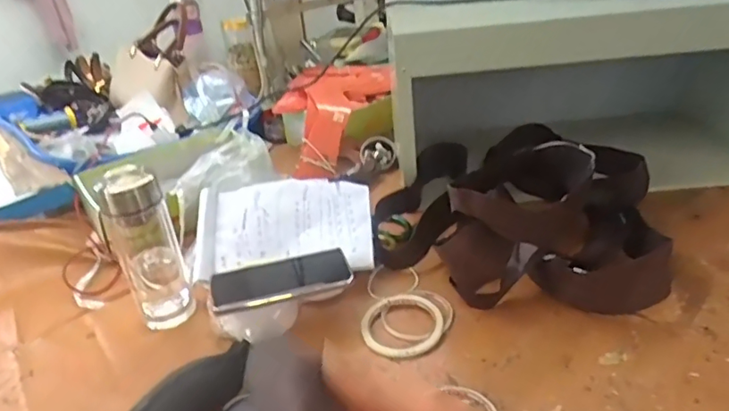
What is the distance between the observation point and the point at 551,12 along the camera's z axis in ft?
3.15

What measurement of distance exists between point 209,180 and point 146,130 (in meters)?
0.45

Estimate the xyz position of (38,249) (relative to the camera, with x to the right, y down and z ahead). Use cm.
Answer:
(-51.1, 6.9, 87.4)

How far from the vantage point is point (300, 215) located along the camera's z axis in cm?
76.0

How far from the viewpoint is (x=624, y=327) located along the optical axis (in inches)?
24.39

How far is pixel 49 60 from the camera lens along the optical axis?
6.897ft

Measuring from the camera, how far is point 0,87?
2023 millimetres

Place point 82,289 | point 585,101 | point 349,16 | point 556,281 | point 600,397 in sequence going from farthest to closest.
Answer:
point 349,16
point 585,101
point 82,289
point 556,281
point 600,397

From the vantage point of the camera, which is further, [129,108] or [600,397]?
[129,108]

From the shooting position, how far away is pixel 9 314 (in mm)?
779

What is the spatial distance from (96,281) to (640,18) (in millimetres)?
834

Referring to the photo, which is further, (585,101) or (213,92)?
(213,92)

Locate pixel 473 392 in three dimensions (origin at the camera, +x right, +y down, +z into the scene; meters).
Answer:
(0.108, 0.187, 0.555)

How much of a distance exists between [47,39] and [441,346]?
2092 millimetres

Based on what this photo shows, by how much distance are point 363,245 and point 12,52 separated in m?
1.92

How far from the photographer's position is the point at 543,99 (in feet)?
3.23

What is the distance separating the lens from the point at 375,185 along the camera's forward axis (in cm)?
95.6

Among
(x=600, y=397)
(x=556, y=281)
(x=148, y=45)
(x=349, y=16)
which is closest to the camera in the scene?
(x=600, y=397)

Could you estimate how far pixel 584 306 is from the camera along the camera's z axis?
2.077ft

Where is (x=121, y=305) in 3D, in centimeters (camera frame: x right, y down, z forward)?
(-31.5, 12.9, 72.3)

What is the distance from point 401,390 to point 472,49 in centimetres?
59.9

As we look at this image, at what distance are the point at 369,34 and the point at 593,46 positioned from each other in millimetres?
994

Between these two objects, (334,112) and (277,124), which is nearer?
(334,112)
